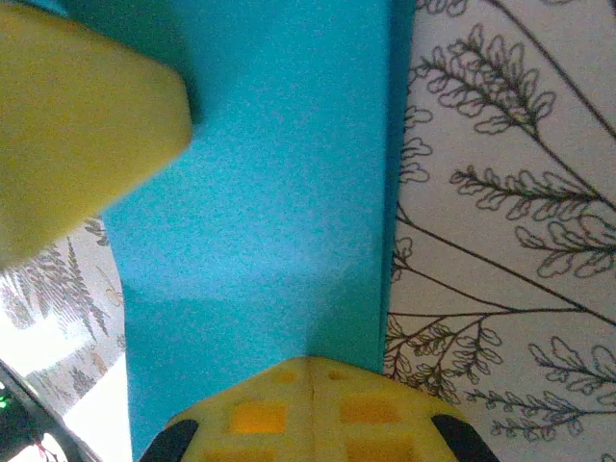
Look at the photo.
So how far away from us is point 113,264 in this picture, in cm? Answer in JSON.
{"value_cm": 13.4}
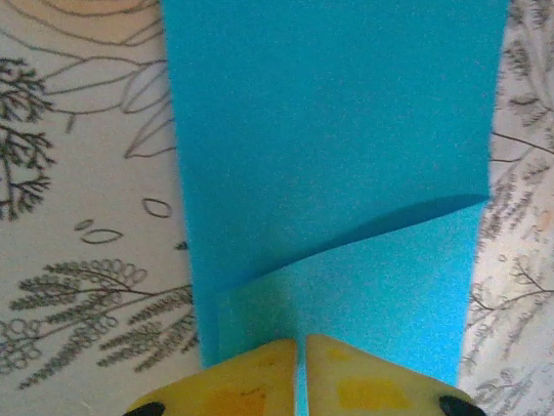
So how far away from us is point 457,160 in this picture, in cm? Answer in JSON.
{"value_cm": 11.4}
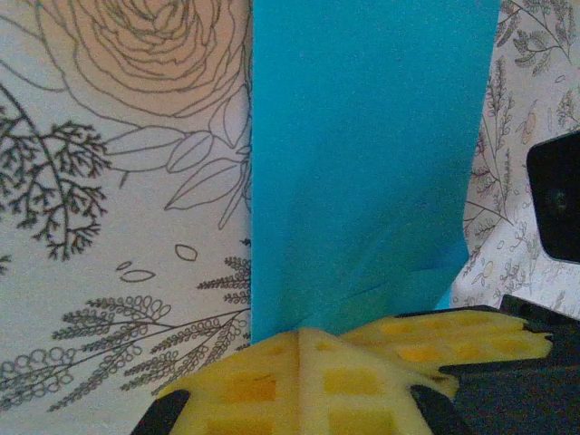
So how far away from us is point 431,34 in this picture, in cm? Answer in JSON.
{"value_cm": 9.9}
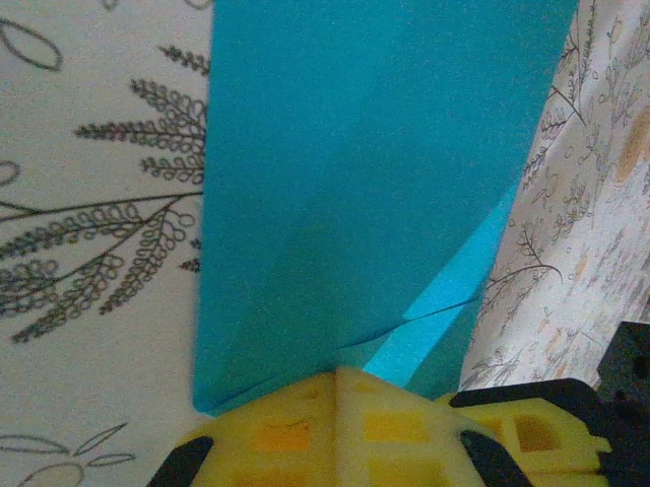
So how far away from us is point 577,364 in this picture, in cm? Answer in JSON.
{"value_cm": 31.4}
